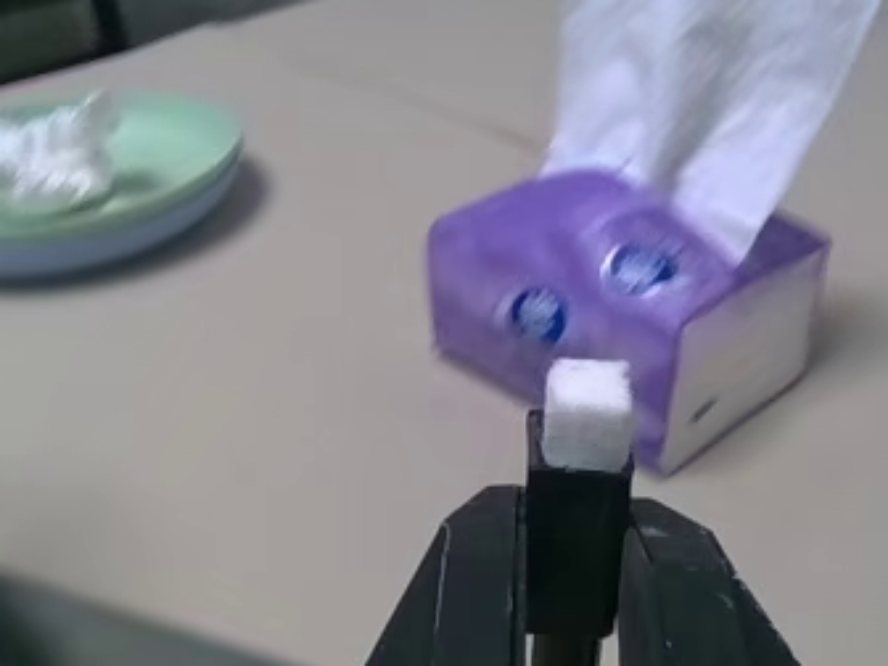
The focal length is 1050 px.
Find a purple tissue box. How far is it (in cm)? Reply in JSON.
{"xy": [572, 260], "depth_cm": 37.0}
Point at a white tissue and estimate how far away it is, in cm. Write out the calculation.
Location: (714, 33)
Endpoints: (563, 8), (821, 123)
Apparent span = sqrt((821 - 563)**2 + (123 - 8)**2) = 282 px
Real span ~ 10.3 cm
Depth = focal length * real span / apparent span = 1050 * 10.3 / 282 = 38.4 cm
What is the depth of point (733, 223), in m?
0.37
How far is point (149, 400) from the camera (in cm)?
42.5
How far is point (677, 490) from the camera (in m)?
0.37
